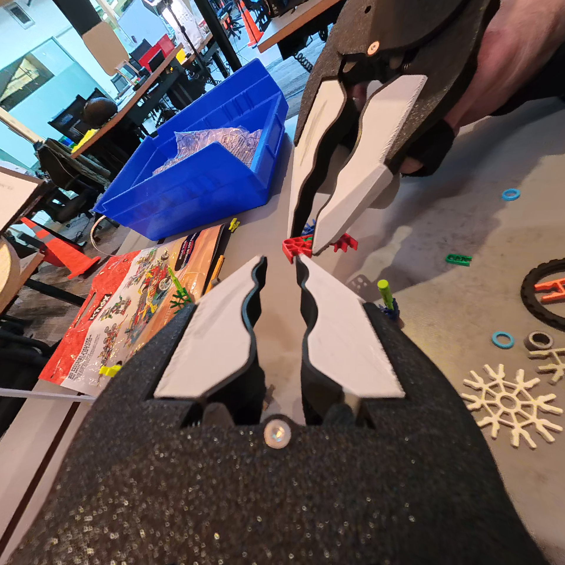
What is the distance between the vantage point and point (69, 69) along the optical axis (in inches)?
196.71

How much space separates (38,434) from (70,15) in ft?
8.44

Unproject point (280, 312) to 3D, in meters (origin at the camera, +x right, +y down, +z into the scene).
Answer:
(-0.002, 0.028, 0.228)

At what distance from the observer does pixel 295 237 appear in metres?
0.17

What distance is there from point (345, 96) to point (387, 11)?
0.04m

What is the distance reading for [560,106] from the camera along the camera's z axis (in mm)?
193

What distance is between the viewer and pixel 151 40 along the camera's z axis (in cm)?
466.4

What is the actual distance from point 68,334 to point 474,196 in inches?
24.42

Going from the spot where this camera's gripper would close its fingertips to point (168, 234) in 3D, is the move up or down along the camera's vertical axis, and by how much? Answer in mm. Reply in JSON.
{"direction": "up", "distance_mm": 72}

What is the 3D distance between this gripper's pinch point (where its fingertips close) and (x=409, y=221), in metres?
0.13

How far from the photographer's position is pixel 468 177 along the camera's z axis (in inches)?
7.93

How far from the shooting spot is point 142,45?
9.089ft

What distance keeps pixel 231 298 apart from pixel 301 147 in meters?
0.12

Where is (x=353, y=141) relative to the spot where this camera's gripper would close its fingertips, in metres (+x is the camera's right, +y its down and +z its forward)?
(0.050, -0.084, 0.015)

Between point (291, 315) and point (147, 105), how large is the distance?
2.41 m

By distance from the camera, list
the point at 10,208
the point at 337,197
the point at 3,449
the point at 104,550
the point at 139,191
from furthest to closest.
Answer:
the point at 3,449, the point at 139,191, the point at 10,208, the point at 337,197, the point at 104,550

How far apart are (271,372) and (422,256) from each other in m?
0.16

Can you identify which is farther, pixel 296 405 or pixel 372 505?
pixel 296 405

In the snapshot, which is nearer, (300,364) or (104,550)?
(104,550)

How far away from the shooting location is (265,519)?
40 millimetres

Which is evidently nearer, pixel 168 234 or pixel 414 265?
pixel 414 265

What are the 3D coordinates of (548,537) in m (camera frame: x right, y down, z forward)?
(0.113, 0.108, 0.100)

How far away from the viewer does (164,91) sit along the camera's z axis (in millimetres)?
2014

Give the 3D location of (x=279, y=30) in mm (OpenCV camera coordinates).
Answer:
(-13, -1152, 1083)

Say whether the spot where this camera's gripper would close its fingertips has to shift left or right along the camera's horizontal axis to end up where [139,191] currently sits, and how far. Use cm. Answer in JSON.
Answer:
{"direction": "left", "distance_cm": 19.8}

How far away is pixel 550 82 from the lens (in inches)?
6.28

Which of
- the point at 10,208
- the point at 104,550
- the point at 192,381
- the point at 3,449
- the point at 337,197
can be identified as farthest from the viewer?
the point at 3,449
